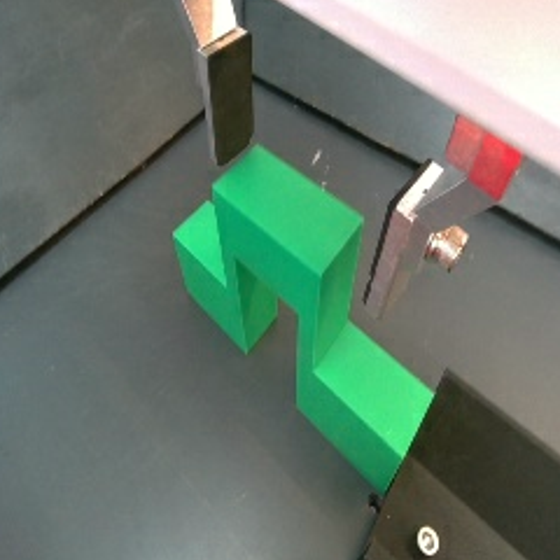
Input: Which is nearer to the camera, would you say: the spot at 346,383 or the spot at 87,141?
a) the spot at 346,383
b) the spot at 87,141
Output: a
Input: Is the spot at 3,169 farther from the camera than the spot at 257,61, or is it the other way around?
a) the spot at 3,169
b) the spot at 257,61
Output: b
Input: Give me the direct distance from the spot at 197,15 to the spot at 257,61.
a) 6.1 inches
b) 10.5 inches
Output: b
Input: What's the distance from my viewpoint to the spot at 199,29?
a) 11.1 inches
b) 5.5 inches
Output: b
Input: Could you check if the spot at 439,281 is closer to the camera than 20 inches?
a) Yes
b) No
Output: a
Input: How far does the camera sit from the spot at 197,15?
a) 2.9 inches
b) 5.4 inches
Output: b
